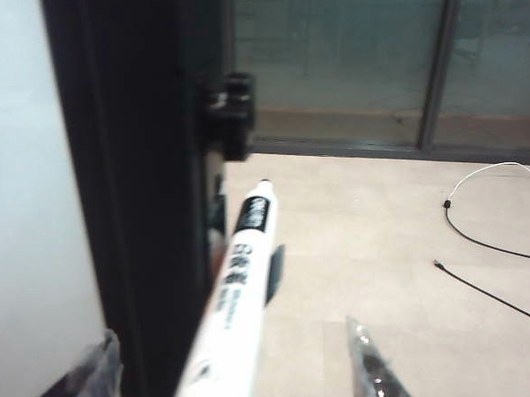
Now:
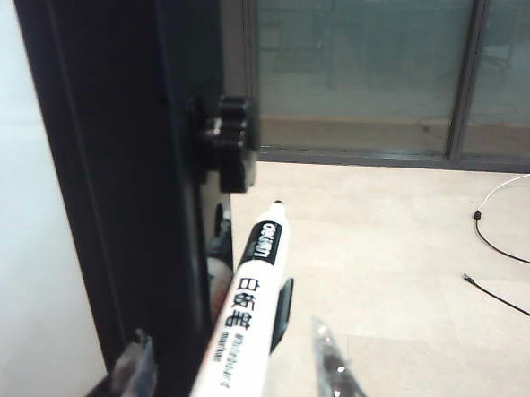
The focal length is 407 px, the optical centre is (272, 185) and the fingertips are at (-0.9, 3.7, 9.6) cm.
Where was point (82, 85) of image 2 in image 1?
[106, 63]
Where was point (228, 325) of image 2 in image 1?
[227, 282]
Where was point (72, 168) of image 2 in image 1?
[88, 146]
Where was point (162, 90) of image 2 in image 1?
[178, 62]
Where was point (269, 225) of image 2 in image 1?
[259, 199]
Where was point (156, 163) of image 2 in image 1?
[168, 132]
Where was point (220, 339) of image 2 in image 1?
[220, 294]
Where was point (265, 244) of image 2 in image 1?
[256, 215]
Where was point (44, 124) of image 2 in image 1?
[62, 110]
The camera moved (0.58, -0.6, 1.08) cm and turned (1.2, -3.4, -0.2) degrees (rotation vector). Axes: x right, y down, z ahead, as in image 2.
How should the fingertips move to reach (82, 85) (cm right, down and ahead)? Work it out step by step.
In image 1: (106, 63)
Lens distortion: small
Without the rotation = (106, 63) rotated by (-1.2, 3.4, 0.2) degrees = (135, 74)
Disparity in x = 135 − 82 = 53 px
Pixels from centre = 135 − 272 = -137 px
Depth = (focal length × move right − pixels from centre × move ahead) ÷ disparity = (407 × 0.58 − (-137) × 1.08) ÷ 53 = (236.06 − (-147.96)) ÷ 53 = 384.02 ÷ 53 = 7.2 cm
Right of the camera = (x − centre x) × depth ÷ focal length = (82 − 272) × 7.2 ÷ 407 = -3.4 cm
Down from the camera = (y − centre y) × depth ÷ focal length = (85 − 185) × 7.2 ÷ 407 = -1.8 cm
Offset = (right, down, depth) − fingertips = (-3.4, -1.8, 7.2) − (-0.9, 3.7, 9.6) = (-2.5, -5.5, -2.4) cm
Between the fingers? no
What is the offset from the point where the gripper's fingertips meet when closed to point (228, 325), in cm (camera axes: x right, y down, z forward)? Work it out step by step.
In image 1: (227, 282)
Lens distortion: small
Without the rotation = (227, 282) rotated by (-1.2, 3.4, 0.2) degrees = (251, 290)
Disparity in y = 290 − 325 = -35 px
Pixels from centre = 290 − 185 = 105 px
Depth = (focal length × move down − pixels from centre × move ahead) ÷ disparity = (407 × (-0.6) − 105 × 1.08) ÷ (-35) = (-244.2 − 113.4) ÷ (-35) = -357.6 ÷ (-35) = 10.2 cm
Right of the camera = (x − centre x) × depth ÷ focal length = (228 − 272) × 10.2 ÷ 407 = -1.1 cm
Down from the camera = (y − centre y) × depth ÷ focal length = (325 − 185) × 10.2 ÷ 407 = 3.5 cm
Offset = (right, down, depth) − fingertips = (-1.1, 3.5, 10.2) − (-0.9, 3.7, 9.6) = (-0.2, -0.2, 0.6) cm
Between the fingers? maybe
